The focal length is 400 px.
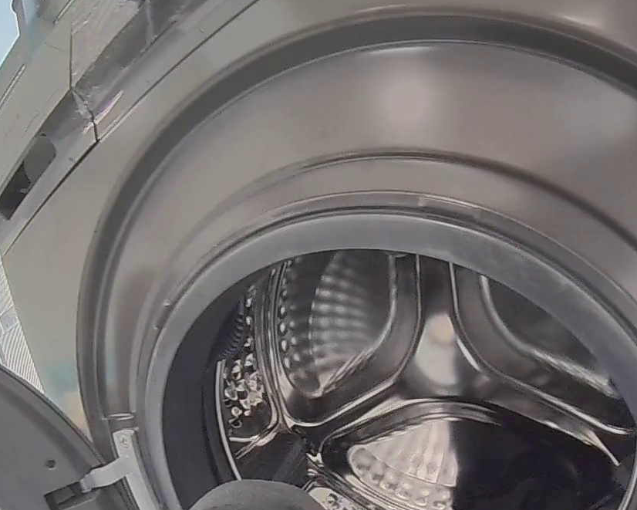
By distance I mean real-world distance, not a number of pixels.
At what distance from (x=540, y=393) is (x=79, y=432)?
0.445 m

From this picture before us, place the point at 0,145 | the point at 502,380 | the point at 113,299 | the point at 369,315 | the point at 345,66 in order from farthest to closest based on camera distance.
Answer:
the point at 369,315 → the point at 502,380 → the point at 0,145 → the point at 113,299 → the point at 345,66

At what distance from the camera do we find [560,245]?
0.133 metres

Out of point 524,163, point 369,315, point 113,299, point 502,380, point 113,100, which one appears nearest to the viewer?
point 524,163

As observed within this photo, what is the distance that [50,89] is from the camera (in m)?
0.231

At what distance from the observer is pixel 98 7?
21.1 centimetres

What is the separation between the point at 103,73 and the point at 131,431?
0.806ft

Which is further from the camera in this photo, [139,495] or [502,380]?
[502,380]

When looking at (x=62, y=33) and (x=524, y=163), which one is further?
(x=62, y=33)

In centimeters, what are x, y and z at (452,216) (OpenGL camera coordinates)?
(4.9, 1.5, -14.8)

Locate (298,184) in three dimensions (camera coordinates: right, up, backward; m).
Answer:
(-0.009, 0.031, -0.179)

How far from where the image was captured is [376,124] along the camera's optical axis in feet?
0.526

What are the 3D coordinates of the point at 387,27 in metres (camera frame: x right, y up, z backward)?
(0.028, 0.087, -0.148)

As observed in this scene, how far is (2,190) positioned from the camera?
273mm

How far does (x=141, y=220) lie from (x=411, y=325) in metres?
0.317

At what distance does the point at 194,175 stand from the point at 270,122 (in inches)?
1.98

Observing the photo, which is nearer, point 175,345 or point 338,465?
point 175,345

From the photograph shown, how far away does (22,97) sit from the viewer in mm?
260

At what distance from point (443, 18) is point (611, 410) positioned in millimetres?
420

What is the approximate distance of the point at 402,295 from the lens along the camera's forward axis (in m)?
0.448

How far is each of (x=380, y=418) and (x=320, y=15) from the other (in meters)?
0.445

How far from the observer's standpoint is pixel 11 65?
149.6cm

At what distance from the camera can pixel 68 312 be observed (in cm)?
26.4
